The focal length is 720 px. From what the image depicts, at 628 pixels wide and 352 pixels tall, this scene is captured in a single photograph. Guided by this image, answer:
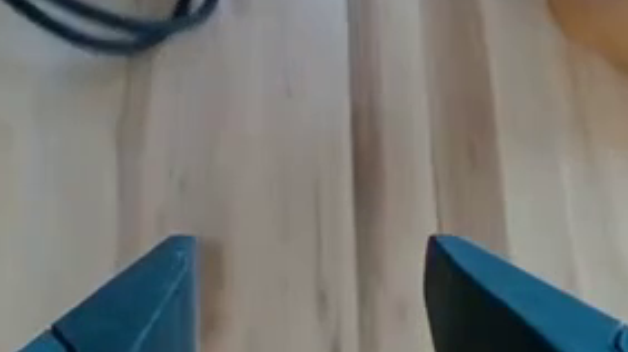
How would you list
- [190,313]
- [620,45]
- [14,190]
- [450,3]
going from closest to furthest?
[190,313] → [14,190] → [450,3] → [620,45]

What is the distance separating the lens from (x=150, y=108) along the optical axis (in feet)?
0.813

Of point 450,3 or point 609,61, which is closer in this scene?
point 450,3

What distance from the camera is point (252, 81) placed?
0.909 ft

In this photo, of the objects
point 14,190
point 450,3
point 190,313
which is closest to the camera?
point 190,313

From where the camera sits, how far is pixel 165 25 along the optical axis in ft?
0.823

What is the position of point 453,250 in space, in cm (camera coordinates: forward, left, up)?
(10.2, -1.9, -1.0)

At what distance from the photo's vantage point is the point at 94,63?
0.786ft

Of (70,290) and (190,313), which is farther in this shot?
(70,290)

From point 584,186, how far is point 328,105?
16.1 centimetres

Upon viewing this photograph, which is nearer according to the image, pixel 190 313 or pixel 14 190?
pixel 190 313

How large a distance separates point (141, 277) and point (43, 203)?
0.469 feet

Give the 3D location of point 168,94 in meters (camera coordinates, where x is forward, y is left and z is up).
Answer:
(0.253, 0.053, 0.029)

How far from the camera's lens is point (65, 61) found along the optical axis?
0.234m

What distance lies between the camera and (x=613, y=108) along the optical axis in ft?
1.373

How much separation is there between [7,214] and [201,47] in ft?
0.317

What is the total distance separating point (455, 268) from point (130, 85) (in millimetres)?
177

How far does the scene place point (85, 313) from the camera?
0.078 m

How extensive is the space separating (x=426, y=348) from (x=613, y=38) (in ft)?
0.727

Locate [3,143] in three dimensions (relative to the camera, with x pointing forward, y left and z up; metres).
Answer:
(0.214, 0.096, 0.010)

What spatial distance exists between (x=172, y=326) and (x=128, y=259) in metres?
0.150

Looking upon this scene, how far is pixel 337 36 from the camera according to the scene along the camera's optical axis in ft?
1.018

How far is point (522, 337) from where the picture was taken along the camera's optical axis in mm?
79
